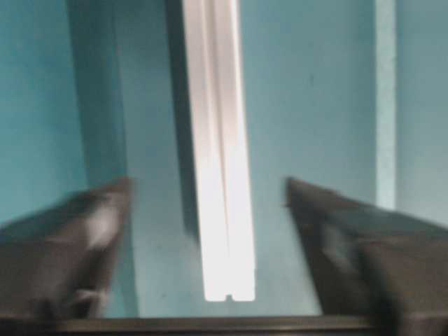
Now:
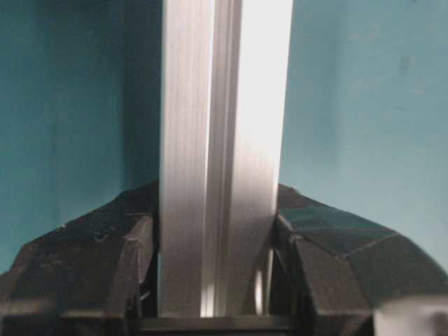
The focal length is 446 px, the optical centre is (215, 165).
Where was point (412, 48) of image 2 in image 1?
[316, 68]
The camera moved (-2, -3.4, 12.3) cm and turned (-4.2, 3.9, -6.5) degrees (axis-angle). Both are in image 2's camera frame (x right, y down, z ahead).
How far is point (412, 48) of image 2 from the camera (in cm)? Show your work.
In image 1: (316, 68)
Lens distortion: small
Without the rotation = (316, 68) rotated by (4.2, -3.9, 6.5) degrees = (298, 45)
Shift in x = 298 - 412 = -114 px
Pixels from centre = 298 - 215 = 83 px
Depth = (focal length * move right - pixels from centre * move ahead) / shift = (446 * (-2) - 83 * 12.3) / (-114) = (-892 - 1020.9) / (-114) = -1912.9 / (-114) = 16.8 cm
